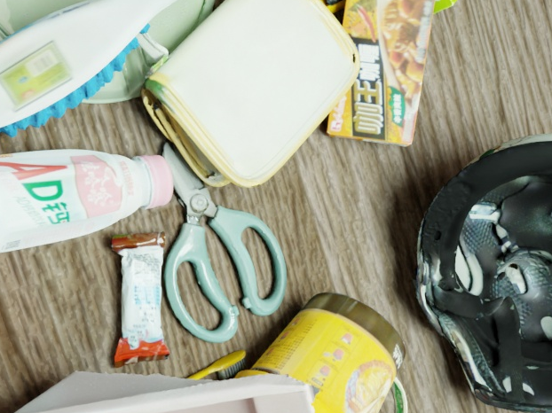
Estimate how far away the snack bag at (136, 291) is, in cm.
63.3
